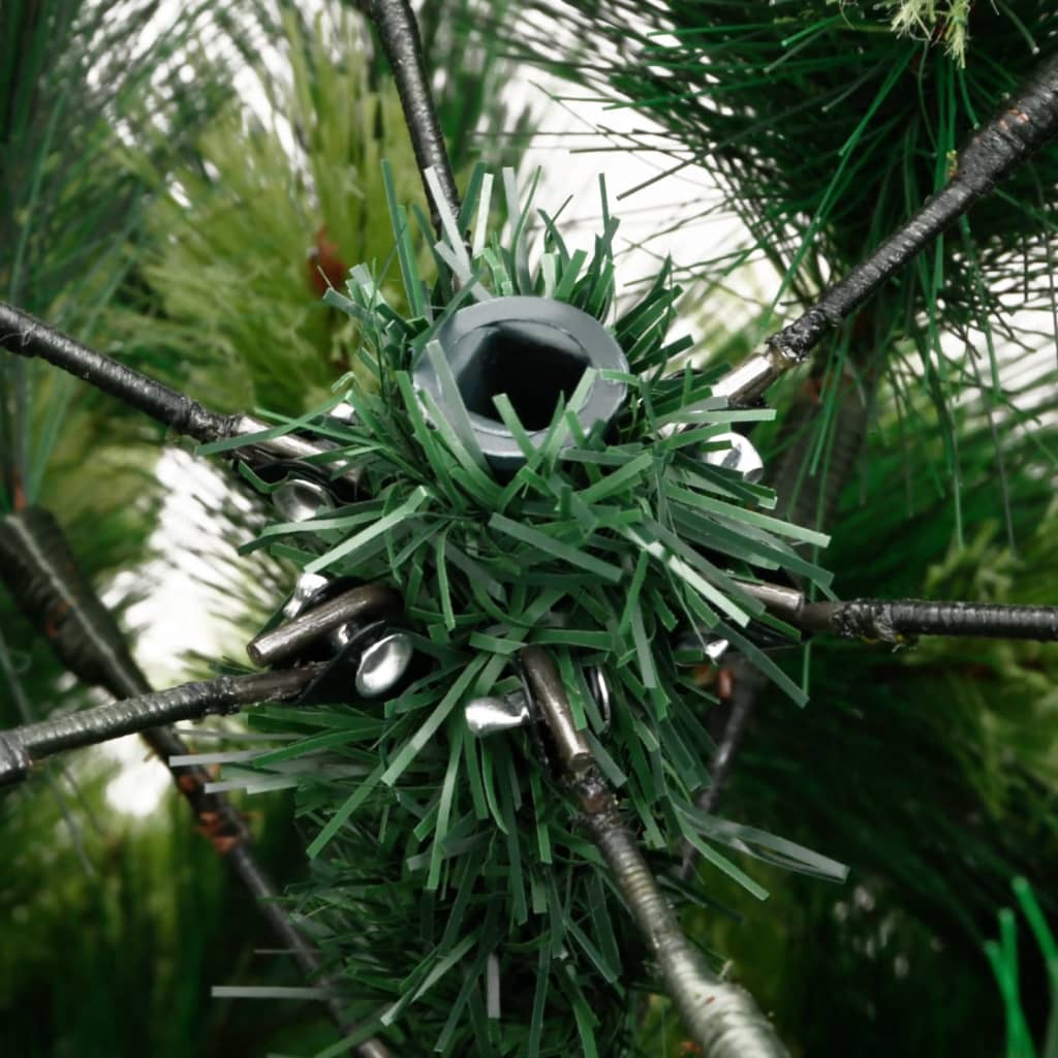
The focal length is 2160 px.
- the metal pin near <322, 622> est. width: 0.4 cm
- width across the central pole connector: 3.2 cm
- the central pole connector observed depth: 33.0 cm
